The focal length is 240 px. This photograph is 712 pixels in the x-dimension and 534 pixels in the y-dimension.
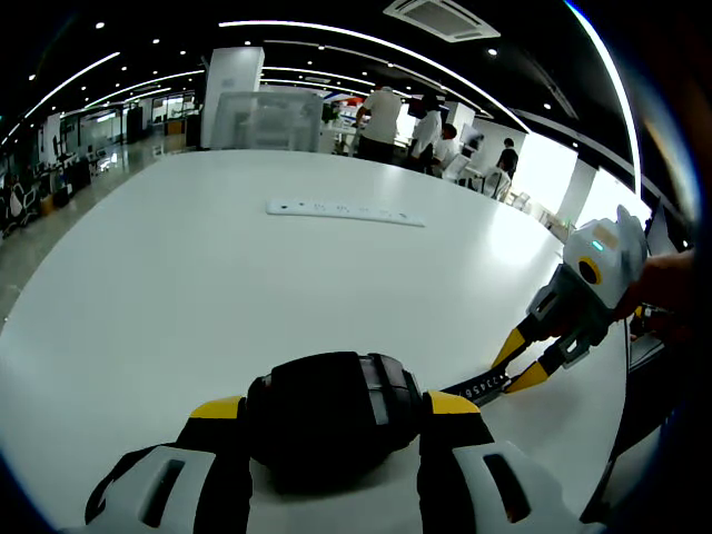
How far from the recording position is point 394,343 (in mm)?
205

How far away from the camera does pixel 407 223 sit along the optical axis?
0.426m

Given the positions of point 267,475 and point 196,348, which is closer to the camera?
point 267,475

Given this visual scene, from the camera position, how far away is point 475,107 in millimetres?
4347

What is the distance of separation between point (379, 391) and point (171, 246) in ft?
0.964

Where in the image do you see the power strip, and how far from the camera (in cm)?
[345, 210], 41.0 cm

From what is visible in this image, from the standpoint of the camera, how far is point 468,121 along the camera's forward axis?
4612 millimetres

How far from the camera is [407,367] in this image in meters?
0.187

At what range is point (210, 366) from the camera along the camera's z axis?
150 millimetres

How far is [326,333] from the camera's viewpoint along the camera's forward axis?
0.200 meters

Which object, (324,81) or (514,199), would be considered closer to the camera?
(514,199)

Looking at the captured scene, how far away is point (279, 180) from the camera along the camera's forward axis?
0.483 meters

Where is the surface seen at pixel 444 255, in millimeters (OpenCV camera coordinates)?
(166, -43, 361)

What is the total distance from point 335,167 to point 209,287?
0.590 m

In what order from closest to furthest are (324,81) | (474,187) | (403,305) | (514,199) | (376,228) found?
(403,305) → (376,228) → (474,187) → (514,199) → (324,81)

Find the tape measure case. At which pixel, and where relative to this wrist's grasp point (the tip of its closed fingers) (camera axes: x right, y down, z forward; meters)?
[328, 417], offset (-0.008, -0.014, -0.047)

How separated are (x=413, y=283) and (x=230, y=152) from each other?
741 mm

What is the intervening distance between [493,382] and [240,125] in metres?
1.054

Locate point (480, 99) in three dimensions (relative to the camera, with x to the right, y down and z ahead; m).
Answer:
(3.462, -4.576, 3.871)
